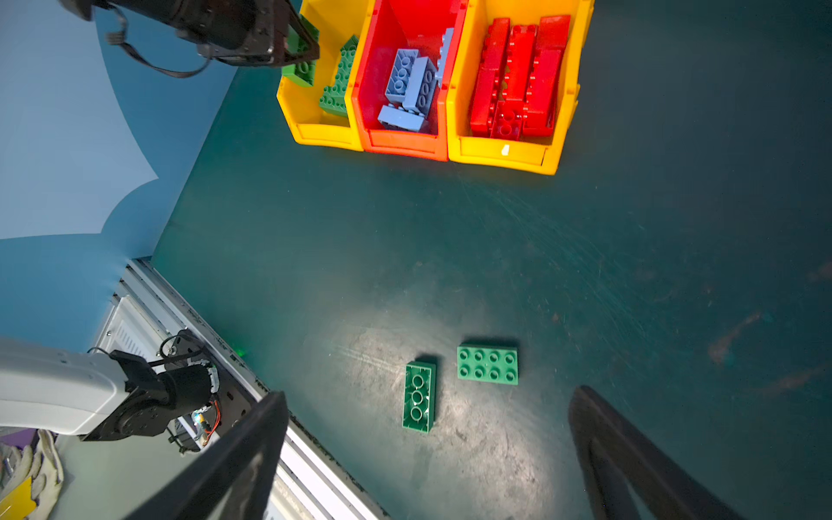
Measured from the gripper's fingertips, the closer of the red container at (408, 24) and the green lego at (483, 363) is the green lego.
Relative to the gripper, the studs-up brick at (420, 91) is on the right.
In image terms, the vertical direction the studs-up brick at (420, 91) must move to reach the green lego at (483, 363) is down.
